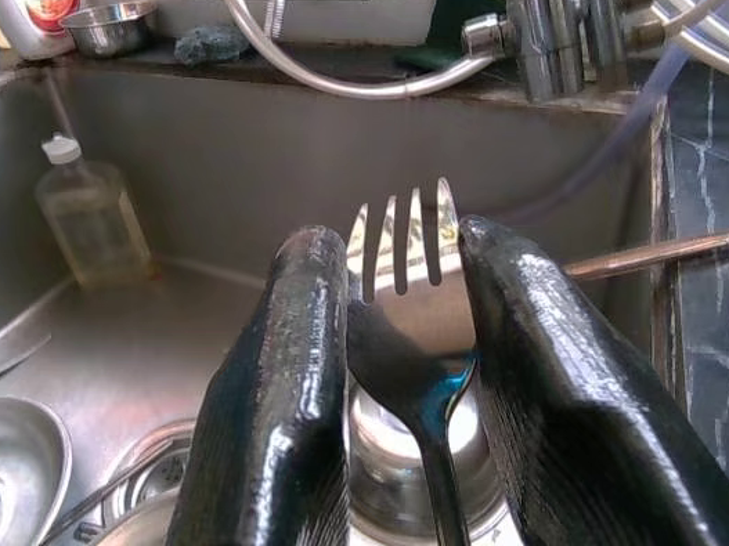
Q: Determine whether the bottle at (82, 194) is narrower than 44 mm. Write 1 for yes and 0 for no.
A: 0
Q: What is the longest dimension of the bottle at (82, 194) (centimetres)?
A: about 17.0 cm
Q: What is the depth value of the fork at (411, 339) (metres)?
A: about 0.094 m
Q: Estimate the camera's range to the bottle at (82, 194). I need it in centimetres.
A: about 53.7 cm
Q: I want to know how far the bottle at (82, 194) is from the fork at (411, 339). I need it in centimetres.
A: about 51.6 cm
